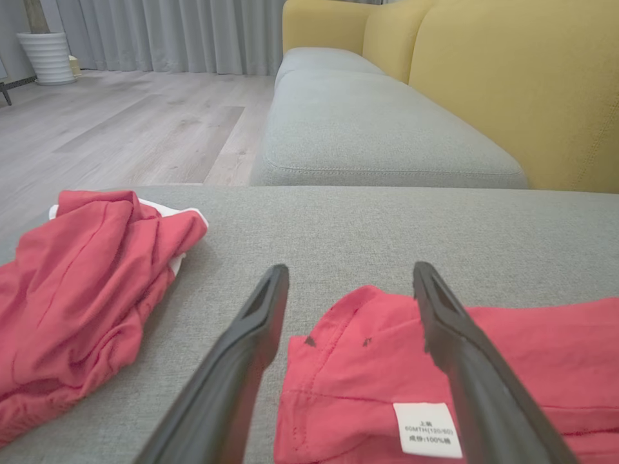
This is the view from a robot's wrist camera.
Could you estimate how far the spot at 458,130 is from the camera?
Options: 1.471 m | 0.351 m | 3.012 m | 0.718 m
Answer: 0.718 m
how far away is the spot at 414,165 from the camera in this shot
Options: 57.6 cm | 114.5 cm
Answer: 57.6 cm
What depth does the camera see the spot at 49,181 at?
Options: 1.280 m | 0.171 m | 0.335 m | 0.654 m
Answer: 1.280 m
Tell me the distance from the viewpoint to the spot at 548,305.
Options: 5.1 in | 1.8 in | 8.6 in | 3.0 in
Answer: 8.6 in
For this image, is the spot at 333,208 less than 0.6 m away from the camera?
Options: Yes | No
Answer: Yes
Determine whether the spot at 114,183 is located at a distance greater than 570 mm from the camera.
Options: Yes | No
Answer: Yes
